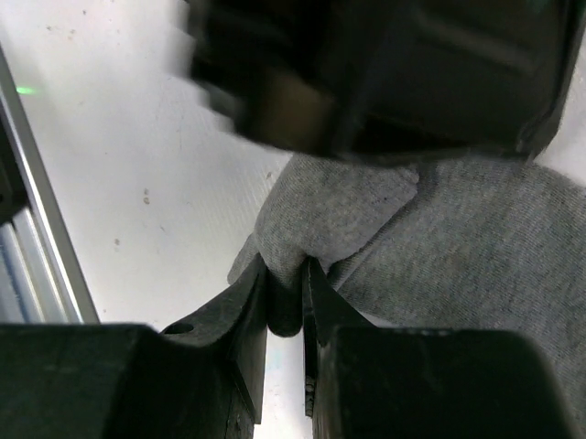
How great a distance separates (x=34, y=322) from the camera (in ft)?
0.89

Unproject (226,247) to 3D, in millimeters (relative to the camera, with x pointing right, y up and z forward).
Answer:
(-38, -15, 184)

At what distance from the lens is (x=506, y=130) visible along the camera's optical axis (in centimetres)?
7.6

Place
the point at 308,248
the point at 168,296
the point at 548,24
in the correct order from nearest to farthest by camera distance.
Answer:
the point at 548,24 → the point at 308,248 → the point at 168,296

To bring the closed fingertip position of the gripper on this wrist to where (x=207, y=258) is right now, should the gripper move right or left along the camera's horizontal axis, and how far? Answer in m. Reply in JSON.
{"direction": "left", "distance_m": 0.044}

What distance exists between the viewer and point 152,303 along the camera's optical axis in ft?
0.70

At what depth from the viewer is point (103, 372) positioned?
0.03 metres

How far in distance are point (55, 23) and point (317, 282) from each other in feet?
0.79

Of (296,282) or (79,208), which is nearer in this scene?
(296,282)

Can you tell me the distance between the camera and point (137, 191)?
0.21 metres

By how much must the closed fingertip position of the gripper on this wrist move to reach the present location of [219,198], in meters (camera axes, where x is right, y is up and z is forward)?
(-0.036, 0.028, 0.033)

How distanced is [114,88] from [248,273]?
15.9 cm

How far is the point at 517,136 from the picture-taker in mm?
79

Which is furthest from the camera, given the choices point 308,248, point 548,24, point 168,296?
point 168,296

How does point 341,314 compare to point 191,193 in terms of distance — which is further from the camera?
point 191,193

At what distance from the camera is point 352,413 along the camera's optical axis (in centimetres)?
3.0

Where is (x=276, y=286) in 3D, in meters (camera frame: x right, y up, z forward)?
(-0.008, -0.024, 0.125)

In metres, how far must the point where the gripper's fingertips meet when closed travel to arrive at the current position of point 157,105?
0.12

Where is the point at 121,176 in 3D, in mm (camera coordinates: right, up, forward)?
(-107, 25, 214)

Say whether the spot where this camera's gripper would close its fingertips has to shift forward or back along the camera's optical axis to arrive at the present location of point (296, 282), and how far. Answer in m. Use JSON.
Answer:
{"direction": "back", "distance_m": 0.022}

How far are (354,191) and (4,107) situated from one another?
10.85 inches

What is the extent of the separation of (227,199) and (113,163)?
8.7cm

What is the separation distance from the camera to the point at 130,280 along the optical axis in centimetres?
22.1

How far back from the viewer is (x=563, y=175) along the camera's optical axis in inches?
4.61

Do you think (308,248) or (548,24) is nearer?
(548,24)

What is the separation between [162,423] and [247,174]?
5.44 inches
